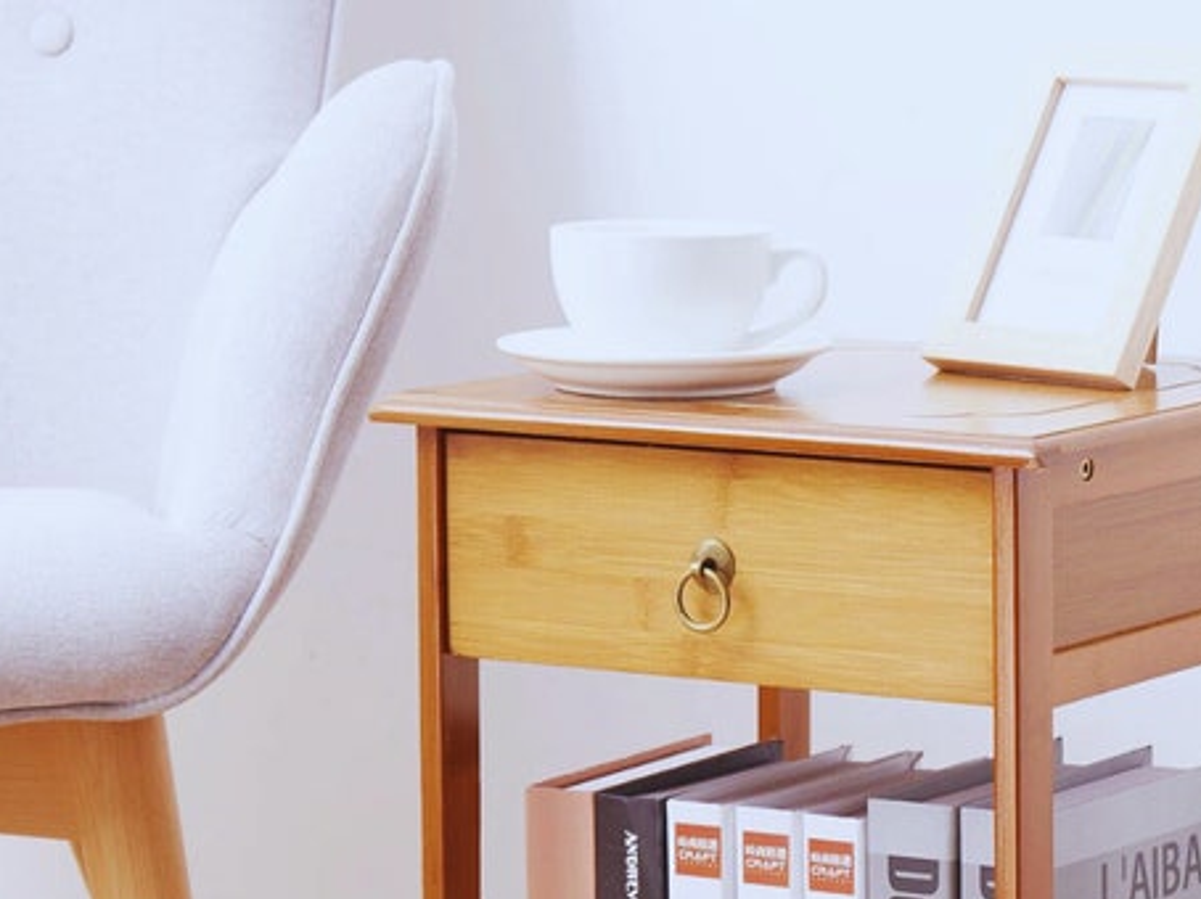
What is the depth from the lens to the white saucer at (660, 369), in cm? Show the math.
Edge pixels: (496, 344), (817, 357)
Physical span across the view: about 14.4 cm
Span in the image = sqrt((817 - 496)^2 + (357 - 344)^2) = 321 px
Focal length: about 6530 px
Distance = focal length * physical span / span in the image = 6530 * 14.4 / 321 = 292.9 cm
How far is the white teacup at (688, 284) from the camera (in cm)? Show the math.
Edge pixels: (550, 274), (827, 288)
Physical span across the view: about 12.5 cm
Span in the image = sqrt((827 - 550)^2 + (288 - 274)^2) = 277 px
Distance = focal length * physical span / span in the image = 6530 * 12.5 / 277 = 294.7 cm
